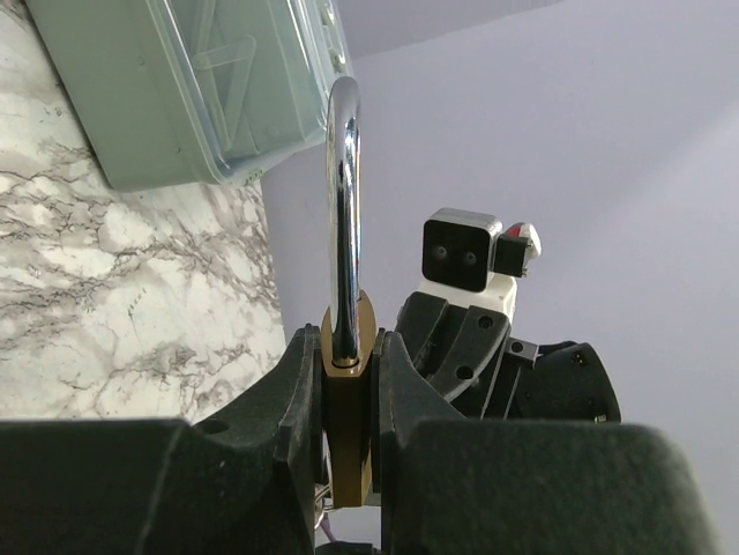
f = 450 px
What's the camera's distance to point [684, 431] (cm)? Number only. 69.2
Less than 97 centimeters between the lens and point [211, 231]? Yes.
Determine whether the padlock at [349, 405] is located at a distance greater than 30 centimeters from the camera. No.
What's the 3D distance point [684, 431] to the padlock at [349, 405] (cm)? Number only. 78.2
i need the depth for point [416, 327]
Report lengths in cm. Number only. 23.7
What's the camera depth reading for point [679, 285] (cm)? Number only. 70.8
